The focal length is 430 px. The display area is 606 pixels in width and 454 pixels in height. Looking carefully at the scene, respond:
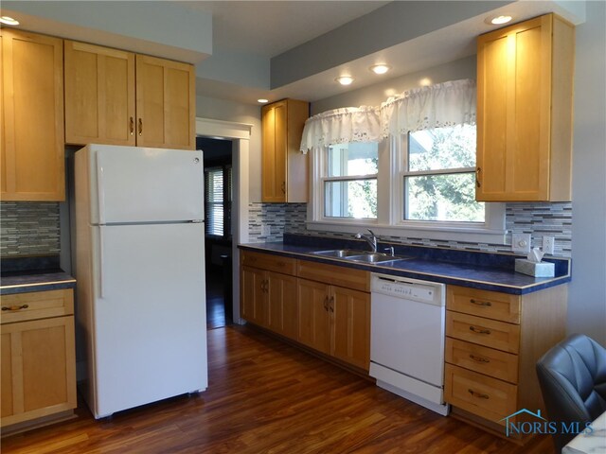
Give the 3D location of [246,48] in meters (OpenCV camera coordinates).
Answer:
(-0.48, -1.53, 3.70)

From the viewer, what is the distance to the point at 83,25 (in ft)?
8.24

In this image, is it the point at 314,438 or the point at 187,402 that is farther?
the point at 187,402

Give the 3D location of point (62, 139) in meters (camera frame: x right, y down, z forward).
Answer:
(-1.49, -0.55, 2.69)

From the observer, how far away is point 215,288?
6629 millimetres

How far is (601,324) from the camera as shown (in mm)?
2447

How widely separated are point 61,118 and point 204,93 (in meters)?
1.57

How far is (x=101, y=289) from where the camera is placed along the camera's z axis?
245cm

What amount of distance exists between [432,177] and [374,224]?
2.14ft

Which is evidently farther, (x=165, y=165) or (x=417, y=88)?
(x=417, y=88)

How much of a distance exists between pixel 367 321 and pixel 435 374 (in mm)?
583

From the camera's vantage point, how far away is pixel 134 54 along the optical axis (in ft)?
9.55

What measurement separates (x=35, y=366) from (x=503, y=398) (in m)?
2.55

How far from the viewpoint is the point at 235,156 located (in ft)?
14.7

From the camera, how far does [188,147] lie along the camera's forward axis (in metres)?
3.15

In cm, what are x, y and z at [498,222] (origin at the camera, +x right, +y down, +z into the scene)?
(129, -3, 285)

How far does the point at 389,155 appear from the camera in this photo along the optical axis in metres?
3.57

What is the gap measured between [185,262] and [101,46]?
4.92 ft

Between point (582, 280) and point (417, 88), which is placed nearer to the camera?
point (582, 280)

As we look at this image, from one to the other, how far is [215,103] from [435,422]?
3.31 metres

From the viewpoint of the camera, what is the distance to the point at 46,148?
2.65m
